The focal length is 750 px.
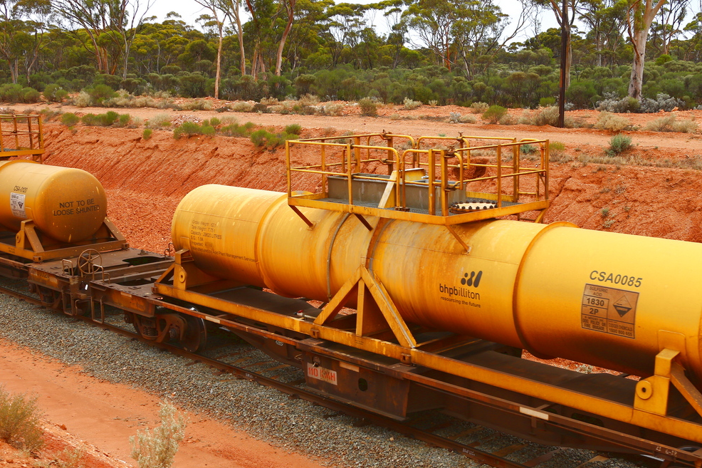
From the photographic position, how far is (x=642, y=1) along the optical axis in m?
33.6

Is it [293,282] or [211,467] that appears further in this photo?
[293,282]

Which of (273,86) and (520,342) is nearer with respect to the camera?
(520,342)

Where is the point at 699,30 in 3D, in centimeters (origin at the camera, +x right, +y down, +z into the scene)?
(3202, -1866, 6811)

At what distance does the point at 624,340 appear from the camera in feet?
23.1

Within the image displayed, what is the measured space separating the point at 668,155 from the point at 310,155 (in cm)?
1109

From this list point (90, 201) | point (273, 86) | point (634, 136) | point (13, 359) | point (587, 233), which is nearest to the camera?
point (587, 233)

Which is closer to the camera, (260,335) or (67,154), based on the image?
(260,335)

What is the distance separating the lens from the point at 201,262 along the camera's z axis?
40.0ft

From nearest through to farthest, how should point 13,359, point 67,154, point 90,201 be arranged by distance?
1. point 13,359
2. point 90,201
3. point 67,154

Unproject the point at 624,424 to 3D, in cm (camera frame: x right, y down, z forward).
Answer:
(269, 188, 722)

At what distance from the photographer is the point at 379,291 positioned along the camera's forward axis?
9211 mm

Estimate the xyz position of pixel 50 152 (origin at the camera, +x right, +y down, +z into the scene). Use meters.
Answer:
(-13.30, -3.62, 34.31)

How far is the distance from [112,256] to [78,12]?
56.5m

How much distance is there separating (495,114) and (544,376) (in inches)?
944

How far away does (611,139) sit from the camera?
2309cm

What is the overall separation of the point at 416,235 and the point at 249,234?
303 cm

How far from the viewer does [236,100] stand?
167 ft

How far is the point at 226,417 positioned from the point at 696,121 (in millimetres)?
25939

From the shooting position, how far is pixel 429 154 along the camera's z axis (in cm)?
815

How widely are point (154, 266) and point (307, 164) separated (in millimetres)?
10825

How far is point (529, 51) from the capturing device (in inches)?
2407

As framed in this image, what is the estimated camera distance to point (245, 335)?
36.6ft
